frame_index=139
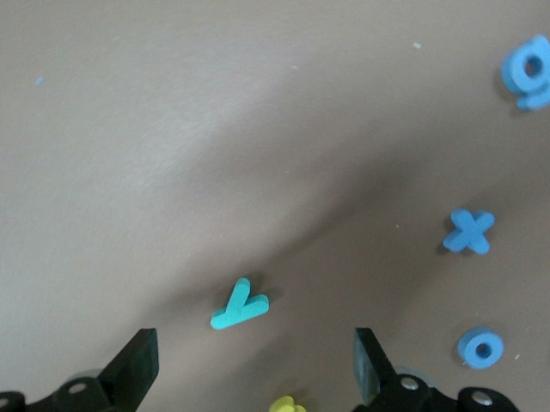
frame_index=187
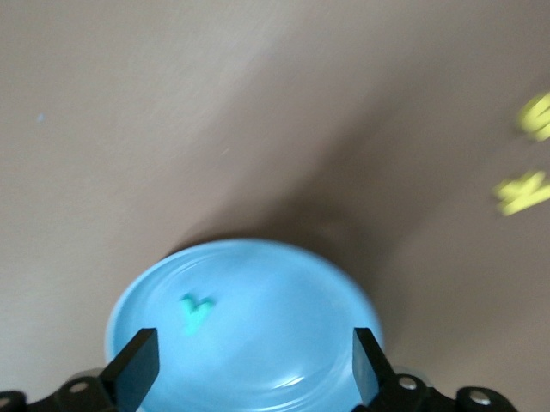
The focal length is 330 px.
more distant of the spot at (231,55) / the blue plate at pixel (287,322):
blue plate at pixel (287,322)
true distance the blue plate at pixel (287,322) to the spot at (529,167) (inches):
8
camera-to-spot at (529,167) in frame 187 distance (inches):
9
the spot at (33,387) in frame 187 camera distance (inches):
11
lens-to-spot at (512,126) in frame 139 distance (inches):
7
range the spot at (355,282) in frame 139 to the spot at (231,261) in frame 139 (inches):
3
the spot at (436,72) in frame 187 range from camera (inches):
8
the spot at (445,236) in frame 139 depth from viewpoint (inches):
8
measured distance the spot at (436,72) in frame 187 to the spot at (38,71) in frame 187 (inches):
10
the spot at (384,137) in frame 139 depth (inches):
7
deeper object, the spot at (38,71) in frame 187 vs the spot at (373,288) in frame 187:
spot at (373,288) in frame 187
